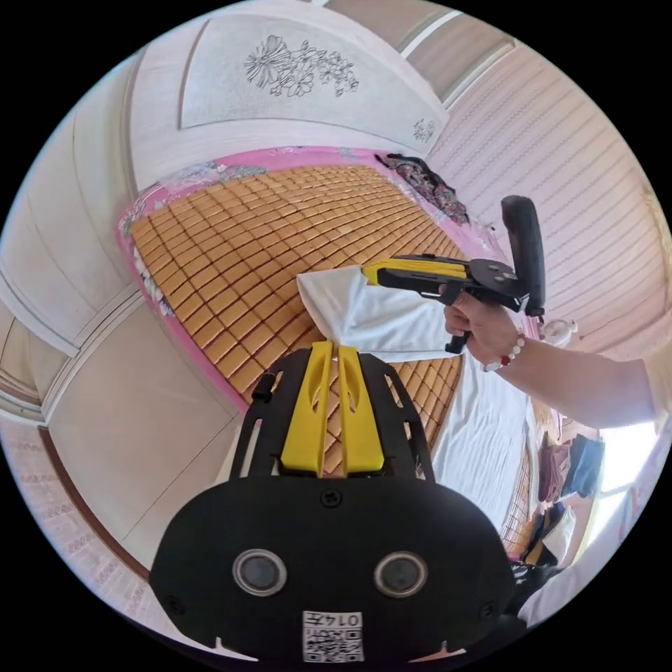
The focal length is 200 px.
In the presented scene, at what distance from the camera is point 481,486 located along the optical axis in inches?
11.87

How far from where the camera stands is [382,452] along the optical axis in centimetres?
6.2

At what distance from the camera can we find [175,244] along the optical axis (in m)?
0.24

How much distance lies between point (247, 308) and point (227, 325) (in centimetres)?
3.6

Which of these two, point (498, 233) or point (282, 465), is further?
point (498, 233)

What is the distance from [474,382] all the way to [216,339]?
0.52m

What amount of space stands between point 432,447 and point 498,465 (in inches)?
12.18

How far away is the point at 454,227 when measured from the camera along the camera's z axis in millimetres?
830

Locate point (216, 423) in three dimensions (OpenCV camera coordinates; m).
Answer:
(-0.458, 0.330, 0.633)

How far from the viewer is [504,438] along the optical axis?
39.4 centimetres

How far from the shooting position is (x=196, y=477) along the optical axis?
1.697ft

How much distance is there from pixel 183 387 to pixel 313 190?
0.81 meters

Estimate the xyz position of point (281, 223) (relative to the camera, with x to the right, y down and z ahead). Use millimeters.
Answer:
(-105, -218, 341)

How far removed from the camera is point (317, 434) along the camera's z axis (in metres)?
0.07

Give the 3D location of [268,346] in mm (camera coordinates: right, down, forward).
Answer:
(-90, 13, 253)

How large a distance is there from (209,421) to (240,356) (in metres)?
0.61

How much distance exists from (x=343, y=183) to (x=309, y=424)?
673mm

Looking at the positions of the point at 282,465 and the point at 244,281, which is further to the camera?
the point at 244,281

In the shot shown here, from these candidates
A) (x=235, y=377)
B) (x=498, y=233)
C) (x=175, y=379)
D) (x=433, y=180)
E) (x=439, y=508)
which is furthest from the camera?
(x=498, y=233)

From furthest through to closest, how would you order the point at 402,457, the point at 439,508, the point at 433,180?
1. the point at 433,180
2. the point at 402,457
3. the point at 439,508

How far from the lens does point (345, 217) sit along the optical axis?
429 millimetres

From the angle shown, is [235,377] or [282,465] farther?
[235,377]

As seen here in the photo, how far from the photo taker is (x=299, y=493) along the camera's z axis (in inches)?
1.77
